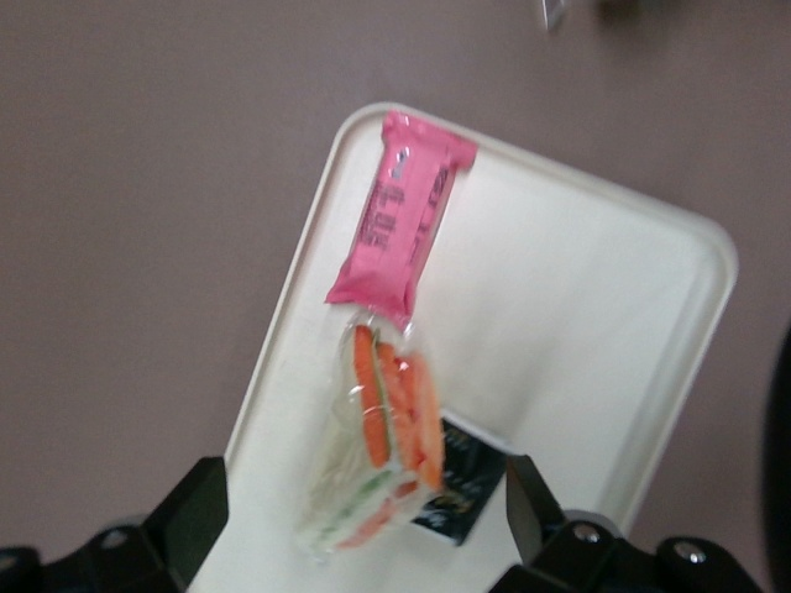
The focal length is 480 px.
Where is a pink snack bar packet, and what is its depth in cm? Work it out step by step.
Location: (380, 272)
Endpoints: (367, 307), (434, 125)
Size in the image = √((434 - 367)² + (307 - 125)²) = 194 px
Physical size ≈ 11.7 cm
Depth = focal length · physical size / size in the image = 480 · 11.7 / 194 = 28.9 cm
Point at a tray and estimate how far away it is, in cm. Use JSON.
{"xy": [572, 293], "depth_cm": 30.9}
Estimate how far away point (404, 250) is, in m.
0.269
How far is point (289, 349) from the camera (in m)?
0.311
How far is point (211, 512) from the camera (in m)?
0.129
